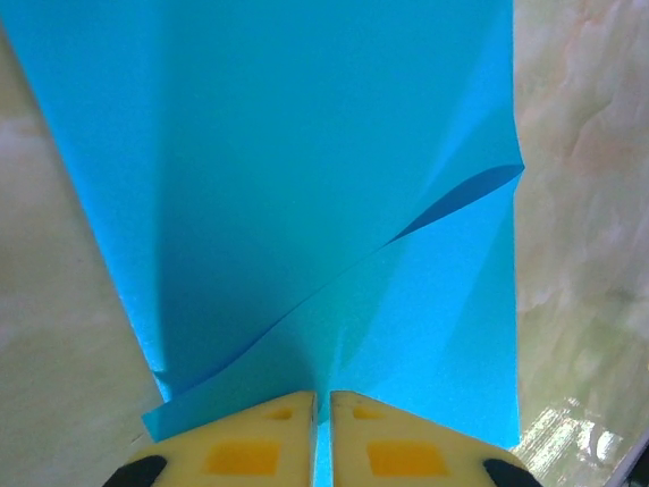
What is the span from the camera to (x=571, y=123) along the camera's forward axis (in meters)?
0.13

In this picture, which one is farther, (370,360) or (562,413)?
(562,413)

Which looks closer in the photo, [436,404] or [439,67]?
[439,67]

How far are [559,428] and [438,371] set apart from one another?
105mm

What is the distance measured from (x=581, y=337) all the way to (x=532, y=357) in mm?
37

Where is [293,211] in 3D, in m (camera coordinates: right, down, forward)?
(-0.006, -0.006, 0.080)

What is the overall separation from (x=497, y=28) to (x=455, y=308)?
6.7cm

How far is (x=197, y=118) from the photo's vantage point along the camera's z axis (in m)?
0.07

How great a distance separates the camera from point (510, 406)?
0.15 meters

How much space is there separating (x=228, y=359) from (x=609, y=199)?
14.9cm

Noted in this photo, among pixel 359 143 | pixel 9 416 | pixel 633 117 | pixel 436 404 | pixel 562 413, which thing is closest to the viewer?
pixel 9 416

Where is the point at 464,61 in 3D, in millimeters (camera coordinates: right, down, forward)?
(30, -39, 97)

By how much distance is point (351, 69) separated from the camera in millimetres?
80

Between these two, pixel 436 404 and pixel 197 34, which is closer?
pixel 197 34

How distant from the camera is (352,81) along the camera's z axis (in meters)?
0.08

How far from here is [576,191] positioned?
14.3 cm

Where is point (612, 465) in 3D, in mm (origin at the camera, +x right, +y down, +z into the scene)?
(162, 125, 251)

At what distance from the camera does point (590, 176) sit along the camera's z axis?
14.7cm

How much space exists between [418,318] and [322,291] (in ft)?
0.10

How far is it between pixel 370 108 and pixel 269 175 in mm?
25

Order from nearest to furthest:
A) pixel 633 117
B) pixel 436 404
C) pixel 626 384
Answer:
pixel 436 404, pixel 633 117, pixel 626 384

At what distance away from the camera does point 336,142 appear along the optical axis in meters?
0.08

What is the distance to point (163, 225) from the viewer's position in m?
0.07
